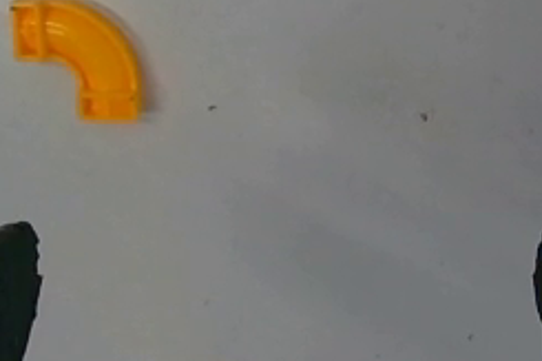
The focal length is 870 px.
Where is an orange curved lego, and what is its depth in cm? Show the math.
Position in the image: (54, 29)
Endpoints: (20, 0), (140, 108)
Size in pixels = √((140 - 20)² + (108 - 0)²) = 161 px
Actual size ≈ 4.2 cm
Depth = focal length · actual size / size in pixels = 870 · 4.2 / 161 = 22.7 cm
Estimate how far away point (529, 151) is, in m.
0.24
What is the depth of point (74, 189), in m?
0.25
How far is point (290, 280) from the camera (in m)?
0.26
